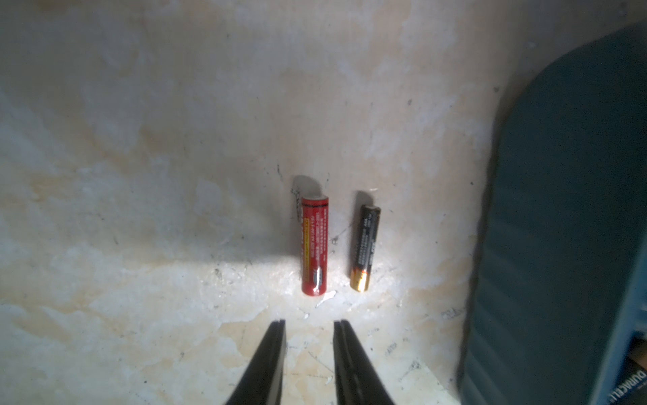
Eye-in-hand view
Prompt: alignment move for the black battery at (365, 248)?
1: left: 25 millimetres, up: 17 millimetres 2: right: 25 millimetres, up: 17 millimetres
Response: 2

Prompt: How far should the end effector advance along its axis to be level with the red battery at (315, 245)?
1: 26 millimetres 2: 12 millimetres 3: 118 millimetres 4: 56 millimetres
Response: 1

Prompt: How far away along the pointing direction is the black battery at (365, 248) from the gripper fingertips?
1: 31 millimetres 2: 53 millimetres
Response: 1

Prompt: Which direction, up or down in its own view, must the hand go to point right at the red battery at (315, 245)?
1: down 2: up
Response: 2

